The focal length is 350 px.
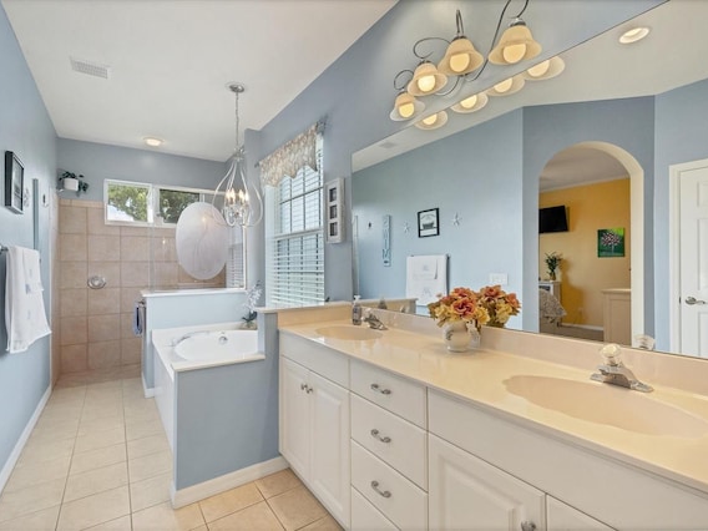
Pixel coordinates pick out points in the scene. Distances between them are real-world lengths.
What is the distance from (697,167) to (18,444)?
379cm

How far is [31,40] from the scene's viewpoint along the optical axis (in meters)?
2.38

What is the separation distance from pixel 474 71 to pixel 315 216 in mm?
1726

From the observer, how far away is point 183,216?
418cm

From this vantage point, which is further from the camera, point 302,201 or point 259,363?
point 302,201

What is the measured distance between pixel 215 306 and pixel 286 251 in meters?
1.11

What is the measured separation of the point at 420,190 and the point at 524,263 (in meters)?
0.69

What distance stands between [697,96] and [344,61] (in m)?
2.09

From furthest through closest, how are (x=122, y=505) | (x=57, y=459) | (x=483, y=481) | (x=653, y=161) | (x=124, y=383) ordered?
(x=124, y=383)
(x=57, y=459)
(x=122, y=505)
(x=653, y=161)
(x=483, y=481)

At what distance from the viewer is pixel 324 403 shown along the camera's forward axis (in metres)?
1.70

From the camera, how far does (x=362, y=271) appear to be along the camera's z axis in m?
2.38

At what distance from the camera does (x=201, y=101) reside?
3.26m

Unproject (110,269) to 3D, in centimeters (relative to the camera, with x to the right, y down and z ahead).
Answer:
(-299, 5, 435)

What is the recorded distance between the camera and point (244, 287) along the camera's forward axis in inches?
161

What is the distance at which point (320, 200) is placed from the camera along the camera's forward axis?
9.39ft

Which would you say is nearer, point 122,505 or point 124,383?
point 122,505

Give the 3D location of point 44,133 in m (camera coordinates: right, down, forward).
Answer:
(-2.91, -1.24, 3.33)

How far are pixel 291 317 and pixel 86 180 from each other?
370 cm

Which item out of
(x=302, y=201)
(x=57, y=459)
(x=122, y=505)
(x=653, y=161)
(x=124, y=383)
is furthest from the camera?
(x=124, y=383)

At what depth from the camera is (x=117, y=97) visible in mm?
3178

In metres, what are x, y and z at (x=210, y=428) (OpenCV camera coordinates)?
(-0.78, 0.88, 1.92)

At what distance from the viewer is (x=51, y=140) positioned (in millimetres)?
3745

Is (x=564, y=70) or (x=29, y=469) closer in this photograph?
(x=564, y=70)
